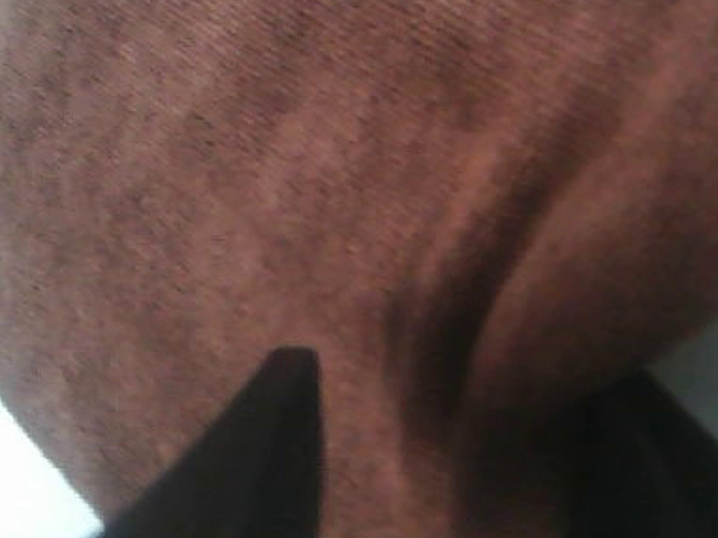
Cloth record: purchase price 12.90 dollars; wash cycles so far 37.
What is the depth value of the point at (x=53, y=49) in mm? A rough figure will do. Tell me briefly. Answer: About 172 millimeters.
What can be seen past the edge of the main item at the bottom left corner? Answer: A bright white area.
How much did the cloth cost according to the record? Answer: 12.90 dollars
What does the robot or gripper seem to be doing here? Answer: It seems to be handling a piece of cloth, perhaps to grasp or fold it.
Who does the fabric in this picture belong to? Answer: Can't tell from the photo.
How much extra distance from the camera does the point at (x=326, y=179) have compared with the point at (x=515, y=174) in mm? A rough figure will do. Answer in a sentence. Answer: My estimate is 23 millimeters.
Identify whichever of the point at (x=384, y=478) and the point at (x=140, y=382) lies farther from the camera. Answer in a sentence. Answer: It's the point at (x=140, y=382).
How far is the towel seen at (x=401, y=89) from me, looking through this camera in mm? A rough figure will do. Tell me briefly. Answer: Estimated at 124 millimeters.
